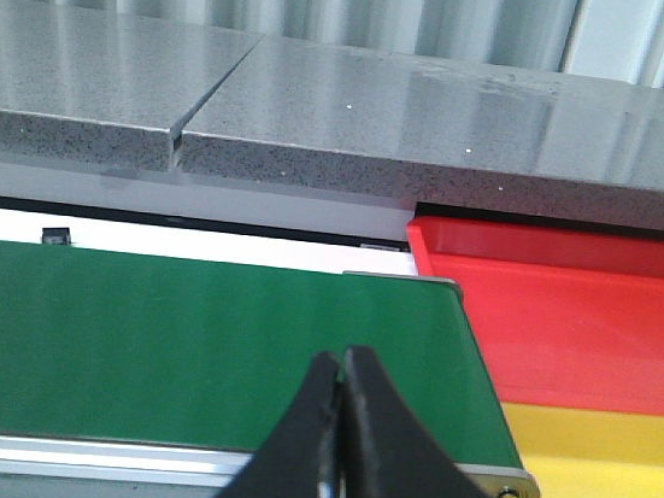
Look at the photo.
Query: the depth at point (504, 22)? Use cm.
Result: 102.8 cm
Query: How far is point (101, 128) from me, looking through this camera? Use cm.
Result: 50.6 cm
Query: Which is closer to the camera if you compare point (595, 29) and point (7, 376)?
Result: point (7, 376)
